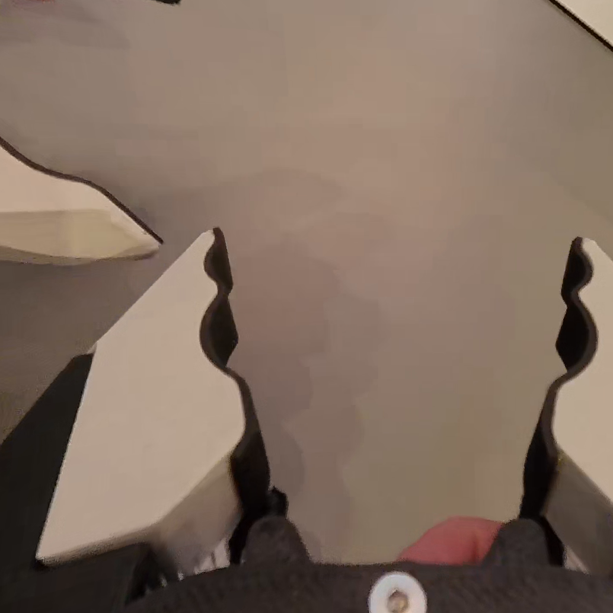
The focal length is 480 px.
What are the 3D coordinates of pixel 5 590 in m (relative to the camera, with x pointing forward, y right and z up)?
(0.064, -0.032, -0.031)

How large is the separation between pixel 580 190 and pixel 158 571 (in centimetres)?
25.4

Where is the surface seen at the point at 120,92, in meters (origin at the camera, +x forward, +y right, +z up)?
(0.233, -0.081, 0.099)

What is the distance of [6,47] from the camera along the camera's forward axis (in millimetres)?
236

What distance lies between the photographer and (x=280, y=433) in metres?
0.190

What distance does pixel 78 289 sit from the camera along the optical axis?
0.669 ft

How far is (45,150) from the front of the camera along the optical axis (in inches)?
8.72

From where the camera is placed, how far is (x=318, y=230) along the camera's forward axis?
217 mm

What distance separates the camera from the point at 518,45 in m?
0.262

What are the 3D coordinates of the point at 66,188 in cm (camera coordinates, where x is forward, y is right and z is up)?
(12.1, -5.2, 2.8)

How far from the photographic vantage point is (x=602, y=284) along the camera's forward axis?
9.6 cm

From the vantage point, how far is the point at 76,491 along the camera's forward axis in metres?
0.073

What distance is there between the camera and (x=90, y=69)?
235 millimetres
